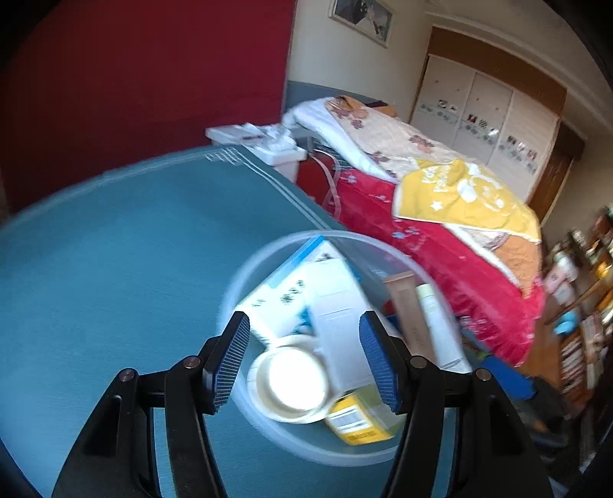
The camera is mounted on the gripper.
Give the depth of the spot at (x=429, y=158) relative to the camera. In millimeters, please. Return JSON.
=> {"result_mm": 1268}
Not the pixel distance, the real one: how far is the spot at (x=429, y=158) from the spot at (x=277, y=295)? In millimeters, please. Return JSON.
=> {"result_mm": 1537}
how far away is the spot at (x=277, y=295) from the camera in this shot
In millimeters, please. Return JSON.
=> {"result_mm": 164}
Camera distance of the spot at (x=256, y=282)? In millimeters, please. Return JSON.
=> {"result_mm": 198}
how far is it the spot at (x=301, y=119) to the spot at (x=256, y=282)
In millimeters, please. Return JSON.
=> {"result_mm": 1471}
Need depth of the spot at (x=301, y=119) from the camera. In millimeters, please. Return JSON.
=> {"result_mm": 1350}
